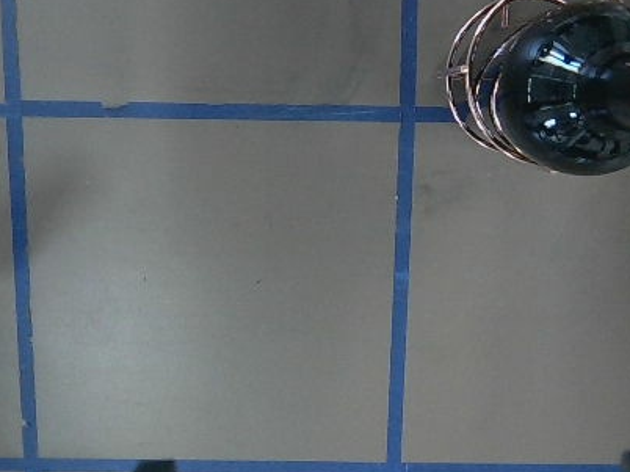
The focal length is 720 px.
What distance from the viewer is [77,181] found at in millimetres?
462

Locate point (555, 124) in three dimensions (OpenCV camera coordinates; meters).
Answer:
(0.093, -0.043, 0.273)

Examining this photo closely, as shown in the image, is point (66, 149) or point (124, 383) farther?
point (124, 383)

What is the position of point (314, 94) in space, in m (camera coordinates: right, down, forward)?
(0.000, -0.087, 0.445)

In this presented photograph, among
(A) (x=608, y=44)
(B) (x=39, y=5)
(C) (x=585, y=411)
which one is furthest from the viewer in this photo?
(C) (x=585, y=411)

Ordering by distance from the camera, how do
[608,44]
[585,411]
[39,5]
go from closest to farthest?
1. [608,44]
2. [39,5]
3. [585,411]

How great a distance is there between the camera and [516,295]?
46.9cm

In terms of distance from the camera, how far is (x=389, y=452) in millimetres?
496

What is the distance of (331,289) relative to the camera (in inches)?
18.59

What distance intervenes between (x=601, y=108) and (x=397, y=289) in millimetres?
241

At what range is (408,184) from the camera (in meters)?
0.455

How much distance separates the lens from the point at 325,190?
1.503 feet

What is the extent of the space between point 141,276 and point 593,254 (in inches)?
11.48

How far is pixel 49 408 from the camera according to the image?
497mm

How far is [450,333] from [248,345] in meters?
0.133

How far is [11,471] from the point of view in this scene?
508mm

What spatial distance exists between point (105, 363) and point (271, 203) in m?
0.154

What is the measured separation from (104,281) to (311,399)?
0.511 ft

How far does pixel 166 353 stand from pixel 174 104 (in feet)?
0.535

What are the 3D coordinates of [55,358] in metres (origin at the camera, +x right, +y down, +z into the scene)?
(-0.170, 0.080, 0.489)

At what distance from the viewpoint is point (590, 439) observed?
489 mm

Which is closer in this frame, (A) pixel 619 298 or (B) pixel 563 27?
(B) pixel 563 27

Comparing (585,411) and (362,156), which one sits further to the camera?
(585,411)
